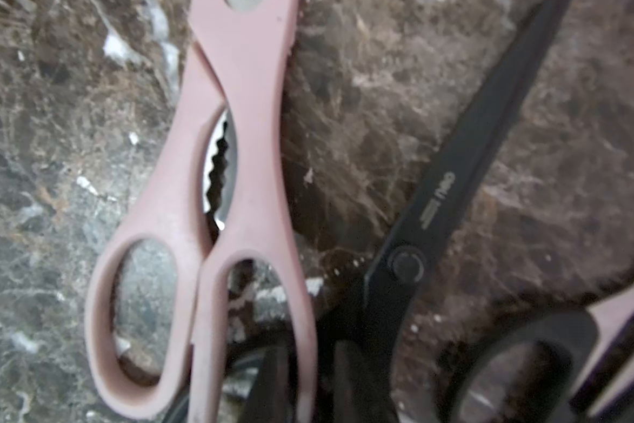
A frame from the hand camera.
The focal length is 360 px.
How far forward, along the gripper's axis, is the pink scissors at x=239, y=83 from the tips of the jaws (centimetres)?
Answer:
2.7 centimetres along the approach axis.
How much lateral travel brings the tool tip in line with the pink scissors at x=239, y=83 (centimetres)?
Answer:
It's 1.7 centimetres left.
